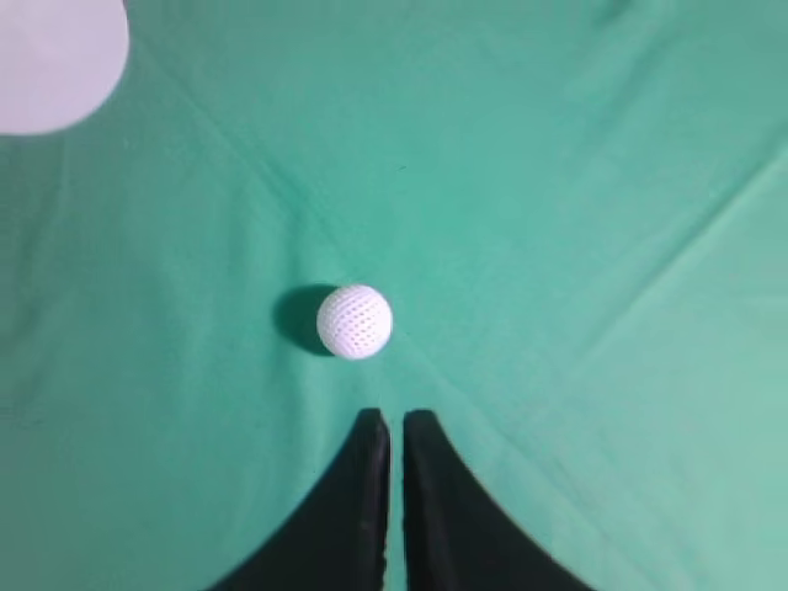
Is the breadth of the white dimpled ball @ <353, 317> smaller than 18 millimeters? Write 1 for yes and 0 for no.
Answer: 0
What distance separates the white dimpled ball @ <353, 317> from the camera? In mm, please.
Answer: About 326 millimeters.
